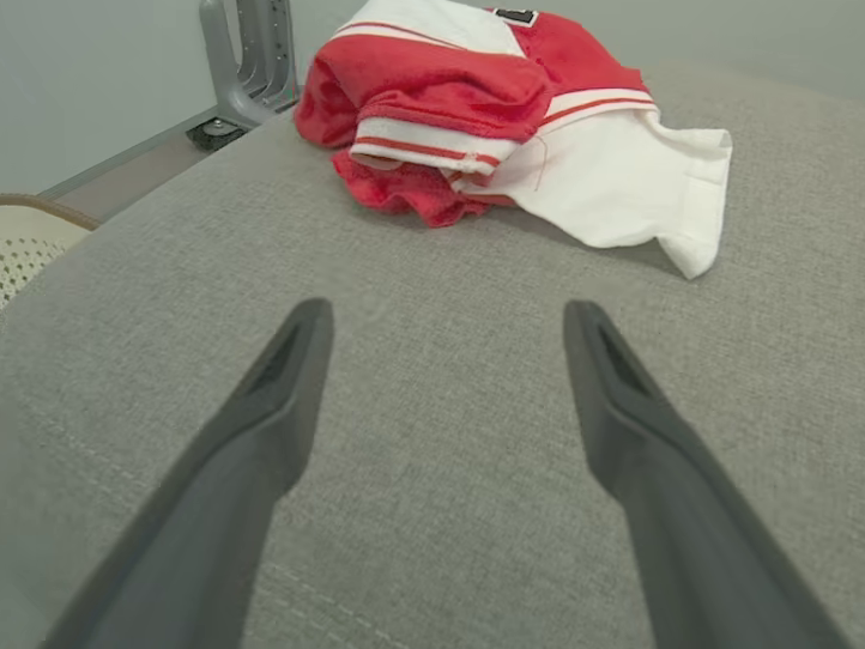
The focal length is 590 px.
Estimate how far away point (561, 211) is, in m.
0.262
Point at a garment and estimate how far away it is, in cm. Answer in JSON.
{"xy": [479, 93], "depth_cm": 24.6}
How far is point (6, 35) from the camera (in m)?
0.617
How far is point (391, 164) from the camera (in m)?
0.265
